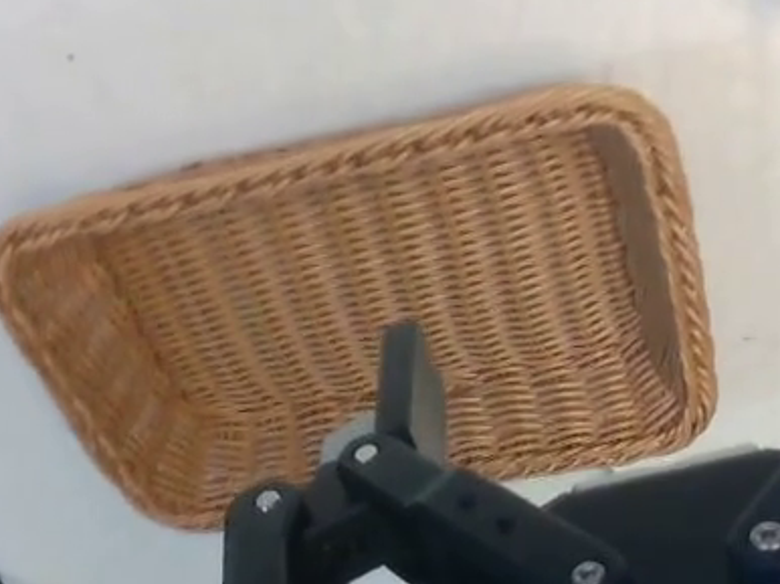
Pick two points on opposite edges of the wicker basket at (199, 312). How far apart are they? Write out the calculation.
True span ≈ 29.4 cm
Edge pixels: (51, 391), (696, 251)
Span in pixels = √((696 - 51)² + (391 - 251)²) = 660 px
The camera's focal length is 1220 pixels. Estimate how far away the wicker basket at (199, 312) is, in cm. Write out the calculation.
Depth = focal length · true span / span in pixels = 1220 · 29.4 / 660 = 54.3 cm
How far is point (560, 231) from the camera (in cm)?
55.9
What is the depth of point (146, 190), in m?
0.500
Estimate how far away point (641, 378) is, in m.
0.595
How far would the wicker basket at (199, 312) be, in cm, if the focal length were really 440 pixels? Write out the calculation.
Depth = focal length · true span / span in pixels = 440 · 29.4 / 660 = 19.6 cm
